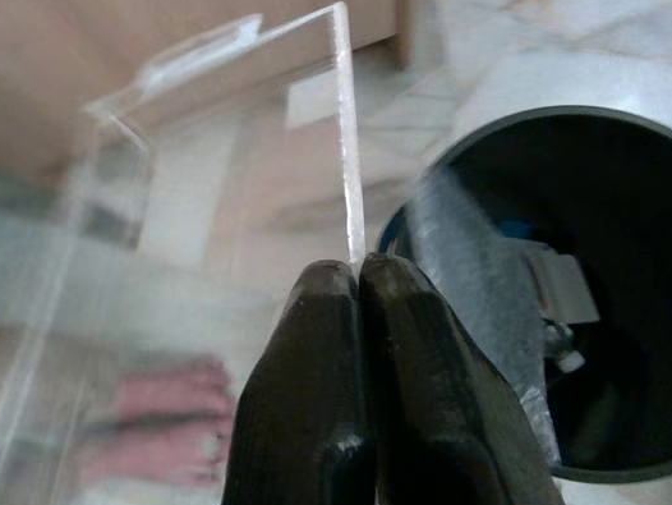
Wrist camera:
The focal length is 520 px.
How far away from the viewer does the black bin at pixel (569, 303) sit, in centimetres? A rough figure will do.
Roughly 52 cm.
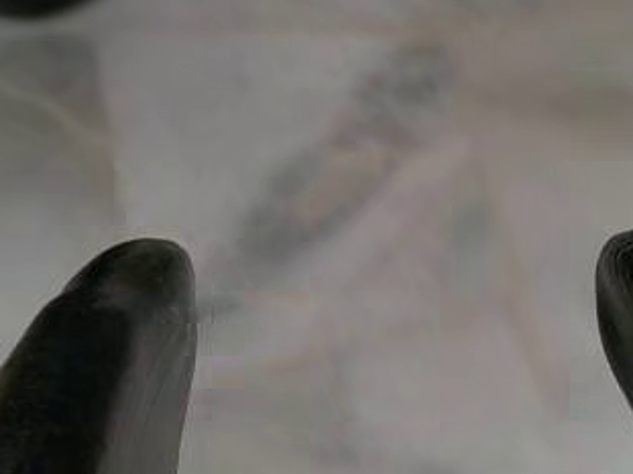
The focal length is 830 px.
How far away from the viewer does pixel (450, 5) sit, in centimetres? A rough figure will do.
Roughly 77 cm.
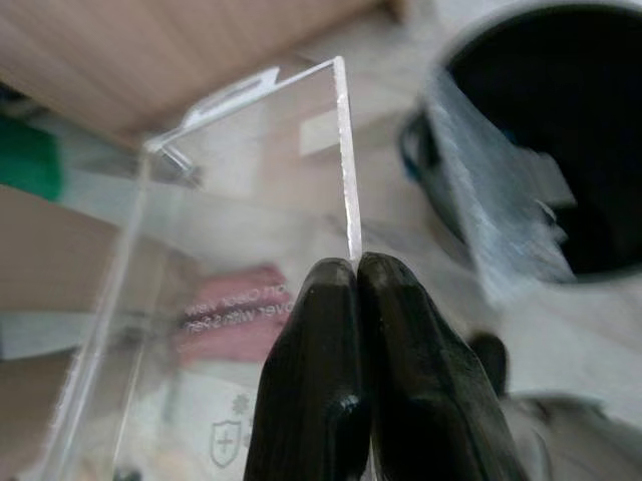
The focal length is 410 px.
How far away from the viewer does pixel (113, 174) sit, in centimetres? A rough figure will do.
Roughly 86 cm.
